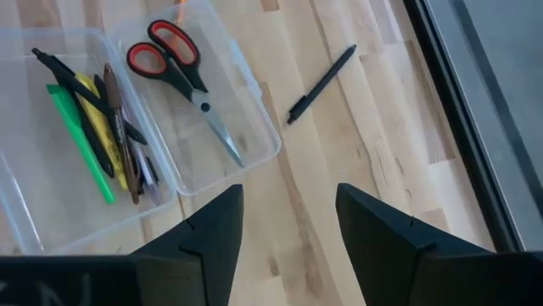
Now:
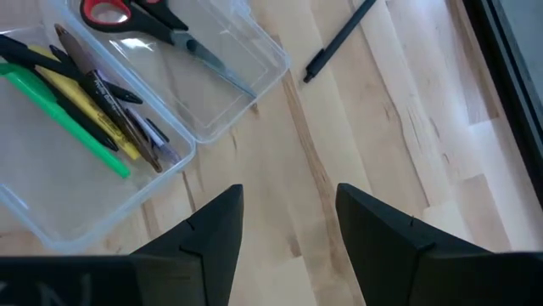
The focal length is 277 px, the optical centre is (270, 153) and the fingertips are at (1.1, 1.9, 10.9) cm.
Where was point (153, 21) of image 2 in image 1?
[182, 78]
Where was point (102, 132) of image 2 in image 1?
[106, 159]
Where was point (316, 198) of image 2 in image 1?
[293, 225]
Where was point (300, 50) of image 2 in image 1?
[284, 95]
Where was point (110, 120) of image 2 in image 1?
[117, 151]
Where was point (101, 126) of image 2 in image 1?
[108, 154]
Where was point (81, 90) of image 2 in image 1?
[103, 121]
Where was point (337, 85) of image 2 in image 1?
[316, 127]
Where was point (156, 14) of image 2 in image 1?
[186, 72]
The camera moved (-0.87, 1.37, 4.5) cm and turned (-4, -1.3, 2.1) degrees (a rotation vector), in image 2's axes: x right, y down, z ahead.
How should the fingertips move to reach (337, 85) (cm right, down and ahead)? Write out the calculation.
Match in image 1: (316, 127)
Lens distortion: small
Corrected for the turn = (316, 127) rotated by (4, 1.3, -2.1) degrees = (322, 105)
Disparity in y = 105 - 85 = 20 px
Pixels from centre = 105 - 153 = -48 px
Depth = (focal length × move down - pixels from centre × move ahead) / disparity = (277 × 1.37 - (-48) × 4.5) / 20 = (379.49 - (-216)) / 20 = 595.49 / 20 = 29.8 cm
Right of the camera = (x - centre x) × depth / focal length = (337 - 270) × 29.8 / 277 = 7.2 cm
Down from the camera = (y - centre y) × depth / focal length = (85 - 153) × 29.8 / 277 = -7.3 cm
Offset = (right, down, depth) - fingertips = (7.2, -7.3, 29.8) - (1.1, 1.9, 10.9) = (6.1, -9.2, 18.9) cm
If I closed now, would that point be between the fingertips? no
